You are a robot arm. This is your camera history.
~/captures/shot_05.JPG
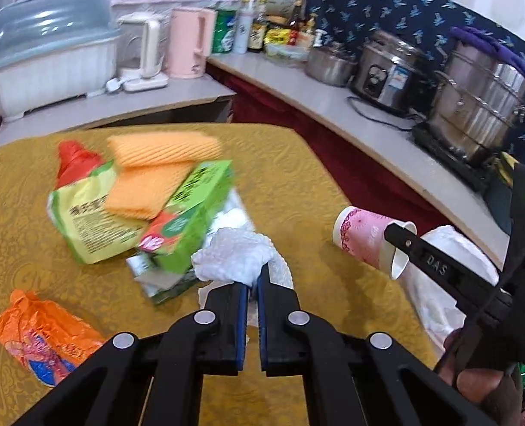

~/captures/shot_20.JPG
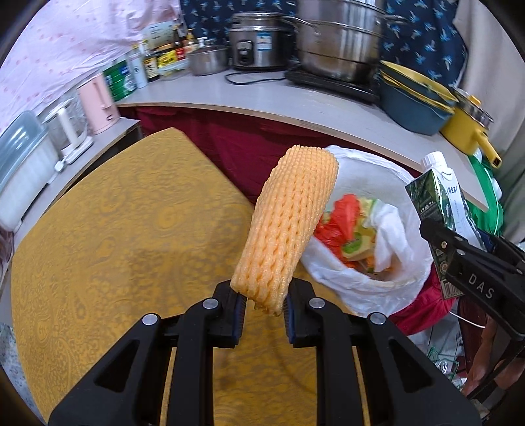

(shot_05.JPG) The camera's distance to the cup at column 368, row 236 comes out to 0.257 m.
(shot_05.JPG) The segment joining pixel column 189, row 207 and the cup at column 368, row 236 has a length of 0.180 m.
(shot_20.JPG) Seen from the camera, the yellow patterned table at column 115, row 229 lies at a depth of 0.262 m.
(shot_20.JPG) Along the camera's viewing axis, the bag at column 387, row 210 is 0.304 m out.
